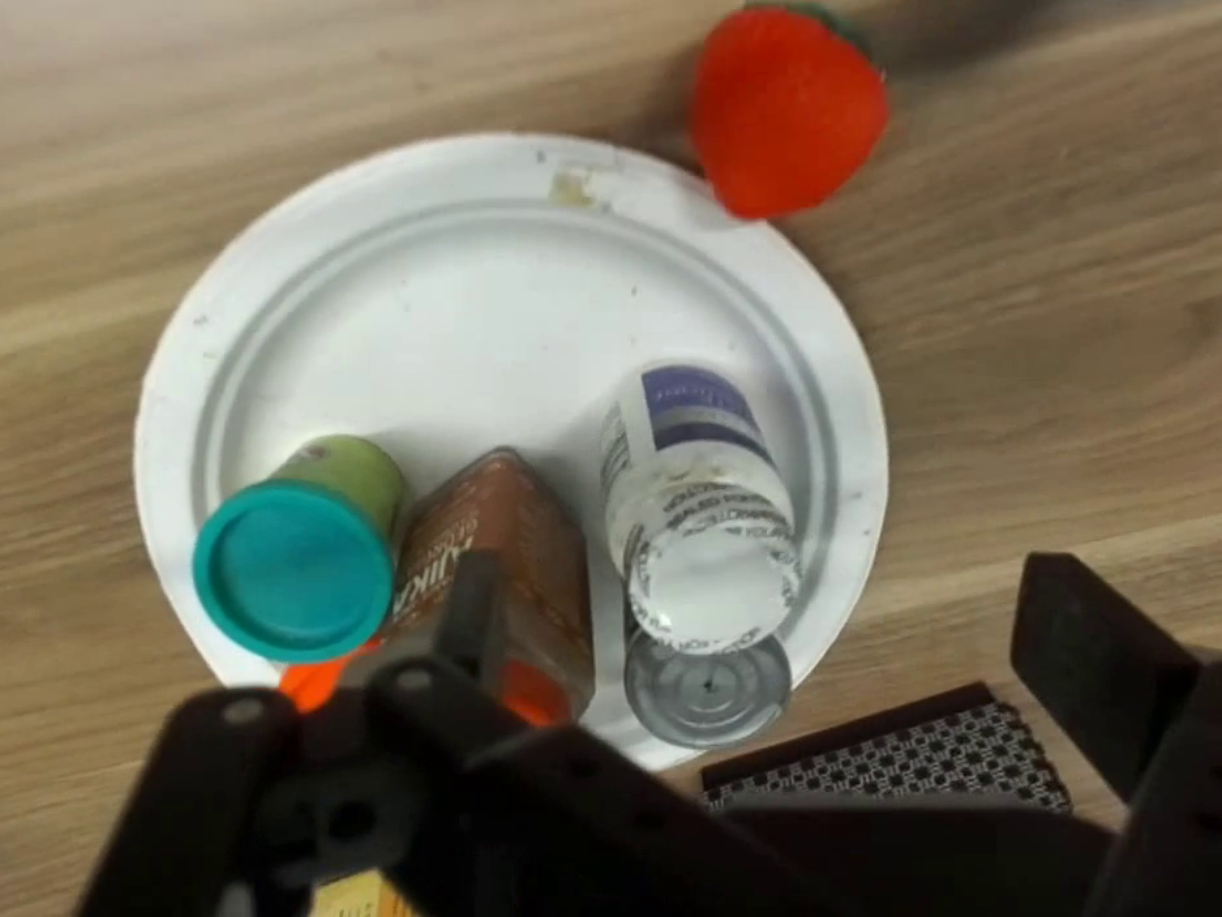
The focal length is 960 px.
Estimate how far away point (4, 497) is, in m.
0.30
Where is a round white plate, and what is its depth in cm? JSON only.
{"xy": [431, 312], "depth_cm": 27.1}
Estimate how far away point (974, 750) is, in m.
0.32
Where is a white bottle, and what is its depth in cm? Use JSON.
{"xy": [698, 508], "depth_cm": 21.4}
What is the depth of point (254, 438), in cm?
28.1
